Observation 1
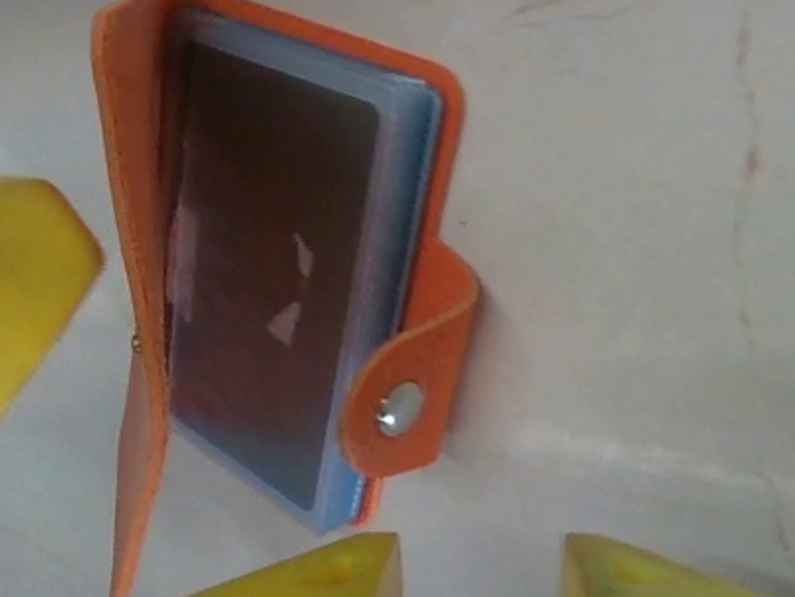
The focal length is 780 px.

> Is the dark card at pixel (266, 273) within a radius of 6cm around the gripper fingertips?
No.
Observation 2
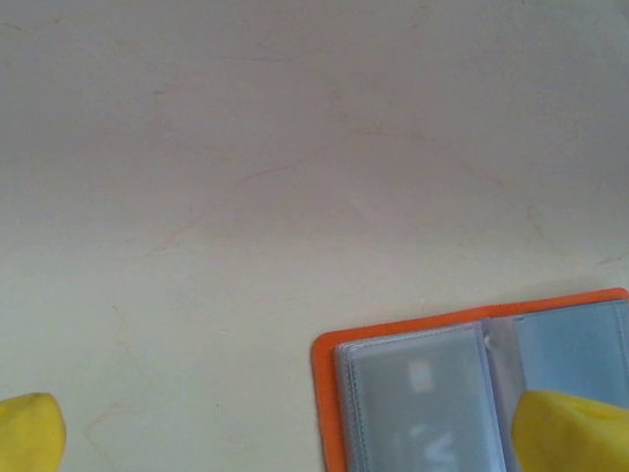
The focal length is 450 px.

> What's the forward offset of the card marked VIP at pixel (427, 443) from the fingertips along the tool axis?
4.5cm.
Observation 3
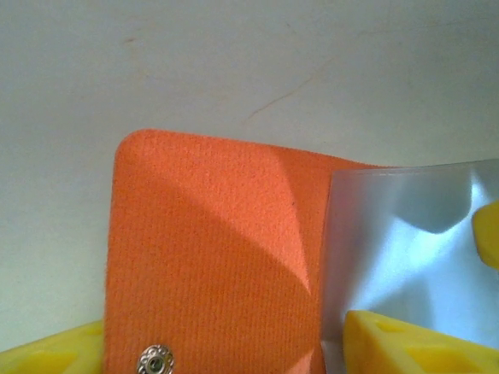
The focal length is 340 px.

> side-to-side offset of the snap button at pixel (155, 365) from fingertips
Left by 1.9cm.
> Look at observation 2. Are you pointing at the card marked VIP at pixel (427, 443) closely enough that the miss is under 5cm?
No.
